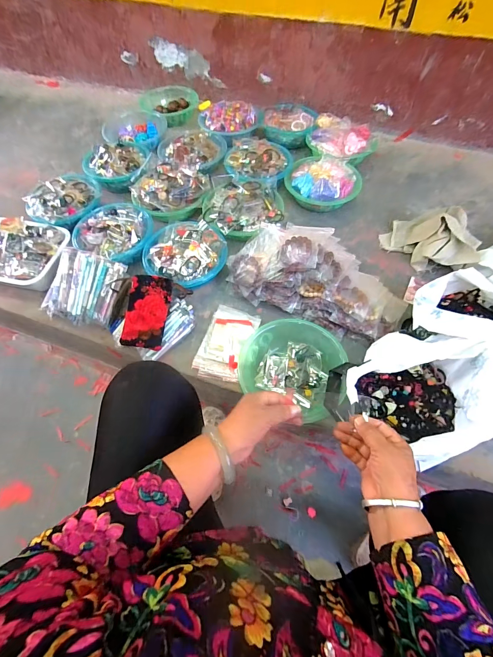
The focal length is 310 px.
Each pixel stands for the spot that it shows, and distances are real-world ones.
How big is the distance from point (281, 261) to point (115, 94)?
1.369 meters

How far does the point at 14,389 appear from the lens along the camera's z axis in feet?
3.090

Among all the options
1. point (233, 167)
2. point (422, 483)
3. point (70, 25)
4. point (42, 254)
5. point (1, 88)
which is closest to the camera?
point (422, 483)

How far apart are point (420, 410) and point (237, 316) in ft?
1.542

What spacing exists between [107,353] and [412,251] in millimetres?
905

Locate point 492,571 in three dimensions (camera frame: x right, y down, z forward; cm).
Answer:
(29.4, 29.0, 37.4)

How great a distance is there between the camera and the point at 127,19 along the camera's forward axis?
1262mm

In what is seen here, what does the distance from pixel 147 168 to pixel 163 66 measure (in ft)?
2.301

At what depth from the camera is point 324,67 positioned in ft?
3.820

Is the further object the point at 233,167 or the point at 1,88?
the point at 1,88

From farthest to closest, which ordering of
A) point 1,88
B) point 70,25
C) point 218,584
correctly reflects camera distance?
1. point 1,88
2. point 70,25
3. point 218,584

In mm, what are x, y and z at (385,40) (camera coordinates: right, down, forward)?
(472, -975, 1058)

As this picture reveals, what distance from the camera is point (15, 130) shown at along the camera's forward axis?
129.4 cm

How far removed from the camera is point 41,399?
937mm

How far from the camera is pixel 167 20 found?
1.216m

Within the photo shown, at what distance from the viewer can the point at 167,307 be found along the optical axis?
30.10 inches

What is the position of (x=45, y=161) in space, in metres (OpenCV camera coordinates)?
(-0.757, -0.630, 1.178)

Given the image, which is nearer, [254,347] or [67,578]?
[67,578]

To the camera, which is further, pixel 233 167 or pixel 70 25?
pixel 70 25

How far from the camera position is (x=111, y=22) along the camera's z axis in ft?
4.240

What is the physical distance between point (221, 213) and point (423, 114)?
36.53 inches

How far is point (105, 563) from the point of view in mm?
299

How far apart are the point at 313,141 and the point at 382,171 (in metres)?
0.287
